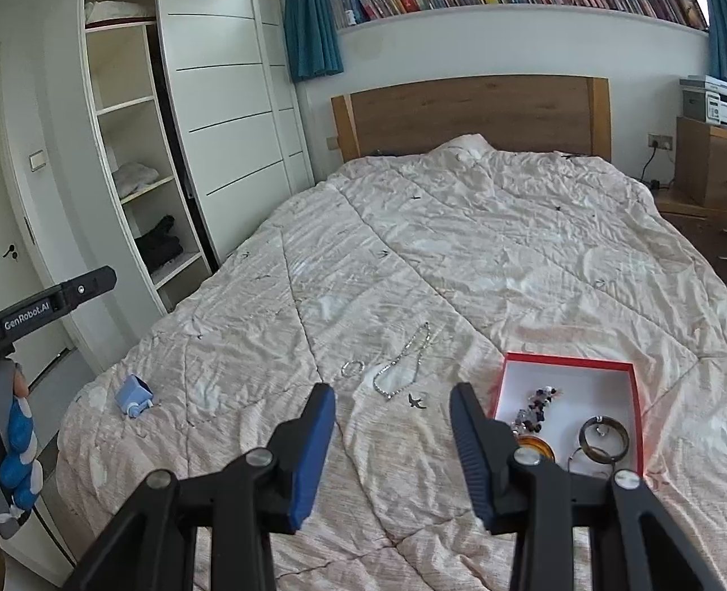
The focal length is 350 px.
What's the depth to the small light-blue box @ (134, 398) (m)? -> Depth: 0.610 m.
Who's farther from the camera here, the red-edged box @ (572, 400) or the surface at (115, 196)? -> That's the surface at (115, 196).
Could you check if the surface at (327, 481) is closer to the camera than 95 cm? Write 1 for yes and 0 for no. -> 1
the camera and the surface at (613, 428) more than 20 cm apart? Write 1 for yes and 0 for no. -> 1
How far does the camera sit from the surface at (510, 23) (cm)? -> Depth: 128.4 cm.
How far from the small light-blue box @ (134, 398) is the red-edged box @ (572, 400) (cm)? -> About 82.5 cm, straight-line.
